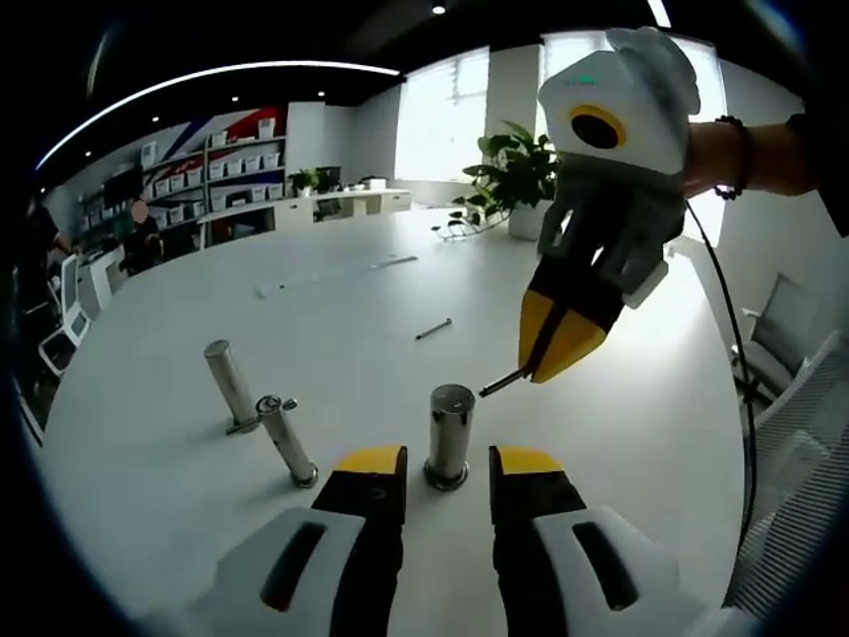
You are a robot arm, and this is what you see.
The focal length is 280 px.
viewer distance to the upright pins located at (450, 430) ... 11.8 centimeters.
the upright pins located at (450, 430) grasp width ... 1.8 centimeters.
